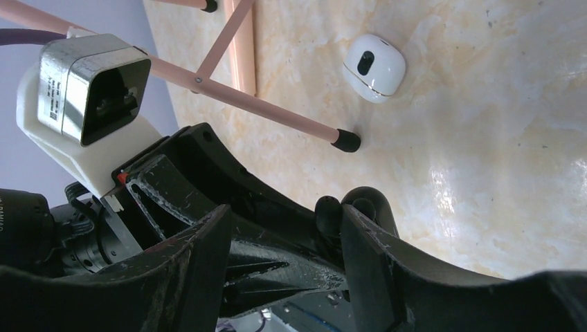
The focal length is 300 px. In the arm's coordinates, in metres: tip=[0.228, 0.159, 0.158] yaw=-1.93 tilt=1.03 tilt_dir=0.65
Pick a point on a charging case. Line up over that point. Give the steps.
Charging case: at (374, 68)
Spot straight below the gripper: (443, 153)
Offset right in the image: about -0.053 m
Offset up in the image: about 0.058 m
Image right, in the arm's axes = (cos(yaw), sin(yaw)) = (cos(-1.93), sin(-1.93)) = (-0.352, -0.936)
Image up, in the arm's axes = (-sin(yaw), cos(yaw)) = (0.936, -0.352)
Move = offset right * image right + offset up * image up = -0.053 * (-0.352, -0.936) + 0.058 * (0.936, -0.352) = (0.073, 0.029) m
New position = tip + move = (0.228, 0.159) + (0.073, 0.029) = (0.301, 0.188) m
Distance to move = sqrt(0.073^2 + 0.029^2) = 0.079 m
Already lined up (within 0.02 m)? 0.079 >= 0.02, so no
